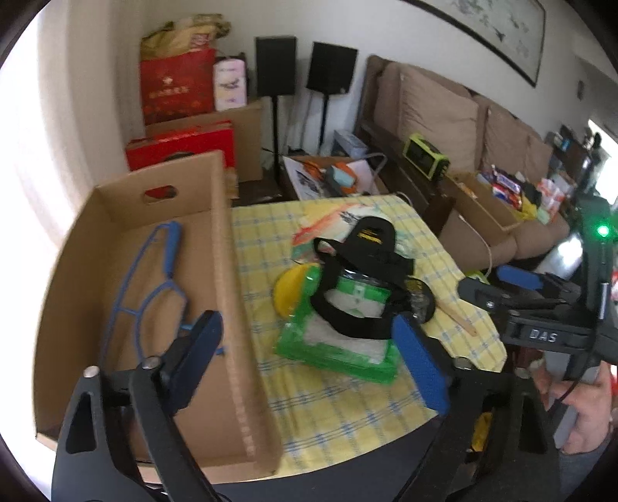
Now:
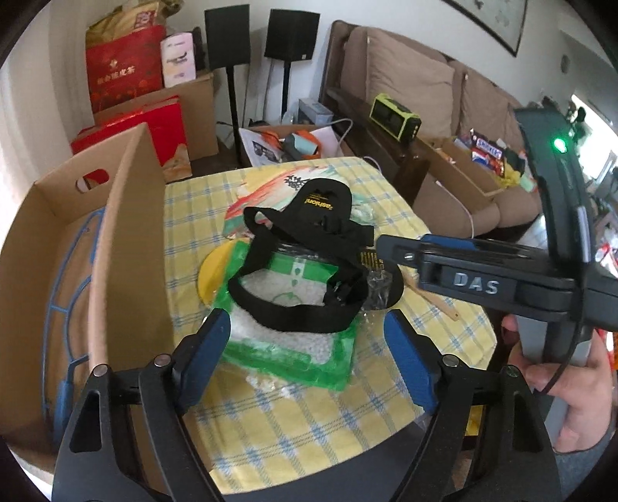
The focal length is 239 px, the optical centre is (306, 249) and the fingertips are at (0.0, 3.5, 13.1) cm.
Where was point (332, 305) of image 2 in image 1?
[388, 318]
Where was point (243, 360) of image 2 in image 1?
[316, 360]
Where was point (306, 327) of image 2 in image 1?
[369, 335]
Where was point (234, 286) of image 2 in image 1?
[318, 301]
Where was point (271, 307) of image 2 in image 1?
[348, 318]
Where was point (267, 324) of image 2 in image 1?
[341, 331]
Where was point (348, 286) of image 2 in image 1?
[400, 305]
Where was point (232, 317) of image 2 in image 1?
[308, 326]
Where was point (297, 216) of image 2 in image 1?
[354, 247]
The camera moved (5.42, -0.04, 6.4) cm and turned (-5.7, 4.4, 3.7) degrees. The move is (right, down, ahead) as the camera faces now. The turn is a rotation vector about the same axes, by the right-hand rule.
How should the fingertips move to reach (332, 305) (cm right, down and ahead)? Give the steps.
In image 1: (388, 318)
Lens distortion: too large to triangulate
Estimated depth: about 19.7 cm
Right of the camera = (x - centre x) * depth / focal length = (332 - 306) * 19.7 / 239 = 2.1 cm
Down from the camera = (y - centre y) * depth / focal length = (305 - 249) * 19.7 / 239 = 4.6 cm
From the fingertips = (right, down, depth) - fingertips = (2.1, 4.6, 19.7) - (0.0, 3.5, 13.1) = (2.1, 1.1, 6.6) cm
Is that point where the fingertips would close? no
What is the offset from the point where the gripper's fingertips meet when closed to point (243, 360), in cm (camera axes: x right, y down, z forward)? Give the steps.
In image 1: (316, 360)
Lens distortion: too large to triangulate
Estimated depth: about 18.5 cm
Right of the camera: about -5.5 cm
Down from the camera: about 9.7 cm
From the fingertips = (right, down, depth) - fingertips = (-5.5, 9.7, 18.5) - (0.0, 3.5, 13.1) = (-5.5, 6.2, 5.4) cm
Is that point where the fingertips would close? no
